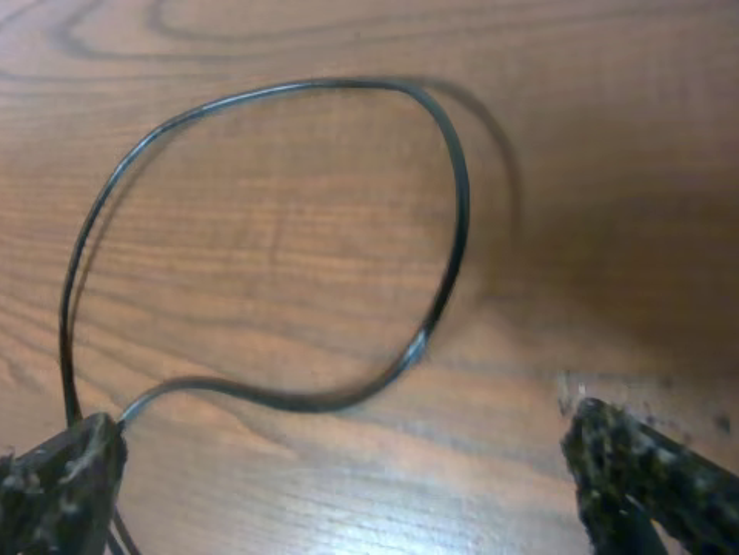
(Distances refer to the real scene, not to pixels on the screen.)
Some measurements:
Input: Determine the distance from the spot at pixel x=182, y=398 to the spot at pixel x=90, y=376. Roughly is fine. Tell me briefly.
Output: The distance is about 67 mm.
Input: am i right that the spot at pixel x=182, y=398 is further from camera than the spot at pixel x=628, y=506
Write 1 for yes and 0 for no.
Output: 1
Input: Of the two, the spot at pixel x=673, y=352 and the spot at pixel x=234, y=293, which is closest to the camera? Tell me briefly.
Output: The spot at pixel x=673, y=352.
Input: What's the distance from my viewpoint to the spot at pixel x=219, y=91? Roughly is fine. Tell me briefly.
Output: 274 mm, roughly.
